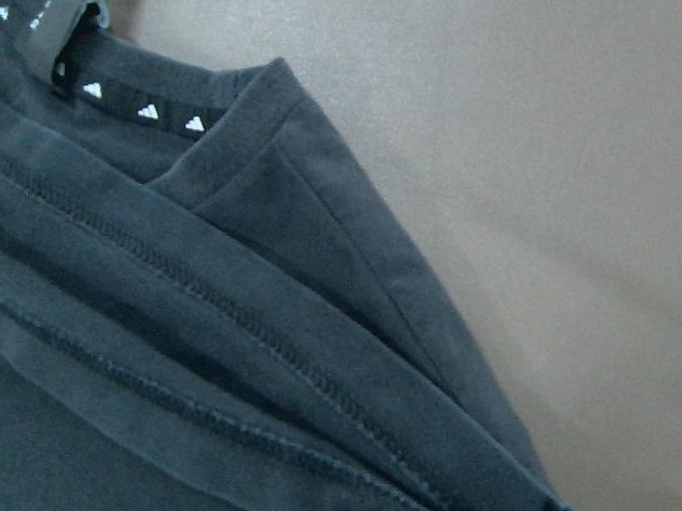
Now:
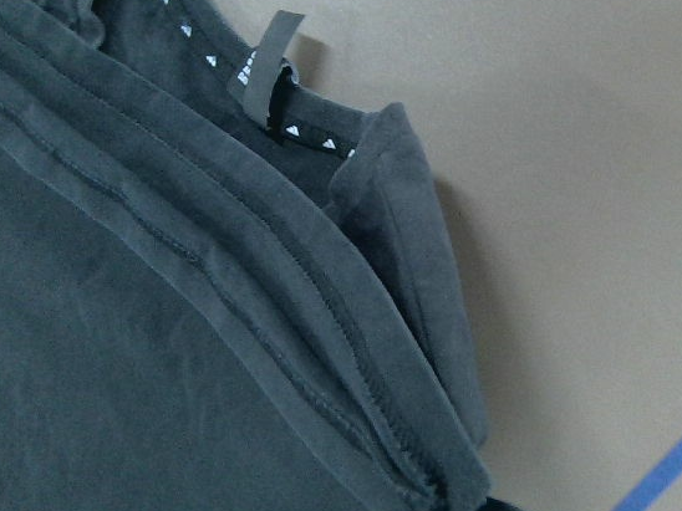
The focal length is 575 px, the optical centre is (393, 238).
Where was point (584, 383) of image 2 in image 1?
out of view
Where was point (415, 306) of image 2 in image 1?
moved
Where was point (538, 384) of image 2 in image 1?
out of view
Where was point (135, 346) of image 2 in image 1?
out of view
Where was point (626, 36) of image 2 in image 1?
out of view
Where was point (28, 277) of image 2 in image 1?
out of view
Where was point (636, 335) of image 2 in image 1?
out of view
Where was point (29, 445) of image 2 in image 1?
out of view
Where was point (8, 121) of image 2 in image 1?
out of view
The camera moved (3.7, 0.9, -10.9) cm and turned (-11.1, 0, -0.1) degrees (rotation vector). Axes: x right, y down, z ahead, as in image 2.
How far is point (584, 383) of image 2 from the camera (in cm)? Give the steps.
Match in image 1: out of view, so can't triangulate
Depth by eye ≈ 25.8 cm
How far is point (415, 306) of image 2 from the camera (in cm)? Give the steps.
Match in image 1: it moved, so can't triangulate
Depth by eye ≈ 18.8 cm
